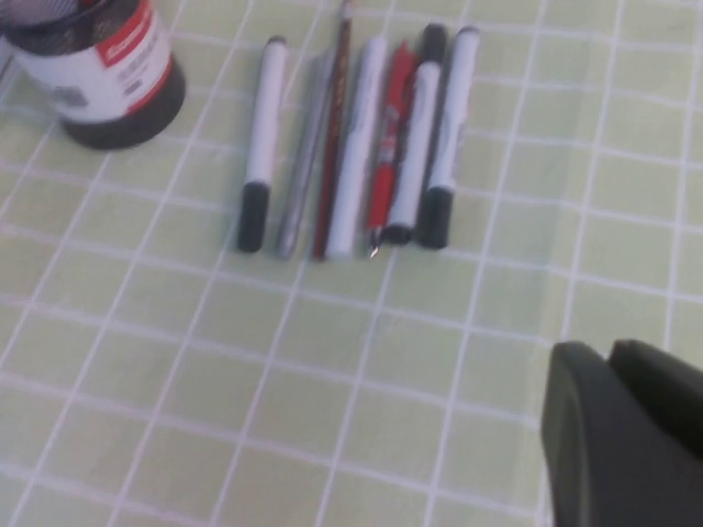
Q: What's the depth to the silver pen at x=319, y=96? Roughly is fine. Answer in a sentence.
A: The depth at the silver pen at x=319, y=96 is 41 centimetres.
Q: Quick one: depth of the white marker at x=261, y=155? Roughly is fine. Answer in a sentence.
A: The z-distance from the camera to the white marker at x=261, y=155 is 39 centimetres.
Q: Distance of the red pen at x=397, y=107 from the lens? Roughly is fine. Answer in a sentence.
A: The camera is separated from the red pen at x=397, y=107 by 40 centimetres.
